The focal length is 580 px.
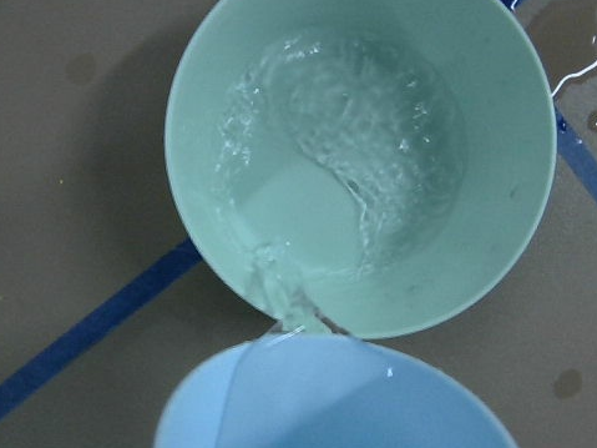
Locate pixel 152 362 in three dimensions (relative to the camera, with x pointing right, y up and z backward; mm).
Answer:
(-54, -51, -210)

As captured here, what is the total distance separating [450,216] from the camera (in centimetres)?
20.6

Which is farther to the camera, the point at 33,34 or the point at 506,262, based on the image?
the point at 33,34

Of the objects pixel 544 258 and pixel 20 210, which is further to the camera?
pixel 544 258

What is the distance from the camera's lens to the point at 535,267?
0.23 metres

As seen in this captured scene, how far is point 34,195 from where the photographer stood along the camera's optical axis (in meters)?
0.20

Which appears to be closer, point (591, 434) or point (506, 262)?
point (506, 262)

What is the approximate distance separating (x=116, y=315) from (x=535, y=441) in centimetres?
16.9

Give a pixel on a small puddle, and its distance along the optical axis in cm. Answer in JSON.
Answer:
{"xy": [575, 59], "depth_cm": 23.2}

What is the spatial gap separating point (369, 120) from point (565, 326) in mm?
112

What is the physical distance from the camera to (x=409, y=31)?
8.00 inches

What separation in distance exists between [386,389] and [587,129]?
141mm

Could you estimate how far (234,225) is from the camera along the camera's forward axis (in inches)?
8.04

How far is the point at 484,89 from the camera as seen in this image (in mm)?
198

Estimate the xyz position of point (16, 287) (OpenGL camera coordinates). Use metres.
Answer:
(-0.103, -0.023, -0.204)

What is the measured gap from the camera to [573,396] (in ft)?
0.76

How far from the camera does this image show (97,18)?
20.8 centimetres

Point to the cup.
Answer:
(350, 446)

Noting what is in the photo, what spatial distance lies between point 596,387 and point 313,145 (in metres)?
0.15

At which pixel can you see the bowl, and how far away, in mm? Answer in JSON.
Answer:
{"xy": [511, 226], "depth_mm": 187}
